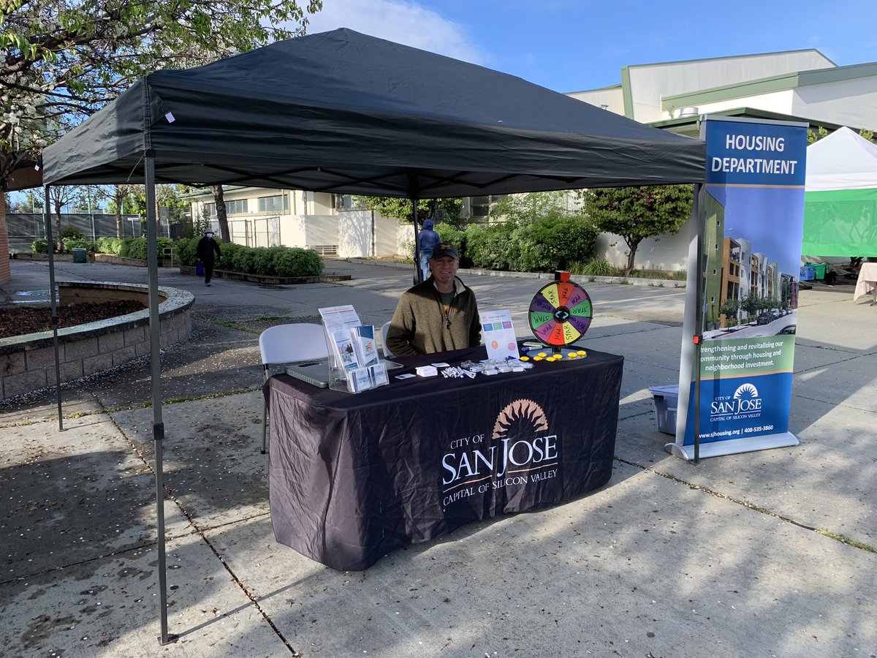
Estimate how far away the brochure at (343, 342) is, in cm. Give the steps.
Endpoints: (335, 306), (348, 370)
Physical span ≈ 32.4 cm
Span in pixels = √((348 - 335)² + (370 - 306)²) = 65 px
Focal length ≈ 620 px
Distance = focal length × physical span / span in pixels = 620 × 32.4 / 65 = 309.0 cm
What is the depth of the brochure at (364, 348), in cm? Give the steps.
Endpoints: (361, 325), (370, 366)
Physical span ≈ 21.0 cm
Span in pixels = √((370 - 361)² + (366 - 325)²) = 42 px
Distance = focal length × physical span / span in pixels = 620 × 21.0 / 42 = 310.0 cm
